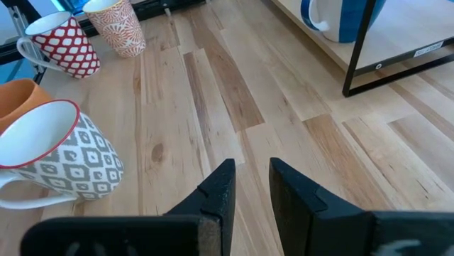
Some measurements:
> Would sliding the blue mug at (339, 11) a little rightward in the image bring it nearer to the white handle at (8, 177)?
No
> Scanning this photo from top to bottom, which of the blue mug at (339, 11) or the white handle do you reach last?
The white handle
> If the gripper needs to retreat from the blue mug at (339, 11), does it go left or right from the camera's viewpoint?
Left
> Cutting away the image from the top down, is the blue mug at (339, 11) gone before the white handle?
Yes
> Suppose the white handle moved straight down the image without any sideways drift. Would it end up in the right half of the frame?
No
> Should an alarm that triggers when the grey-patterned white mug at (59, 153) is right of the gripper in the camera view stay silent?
Yes
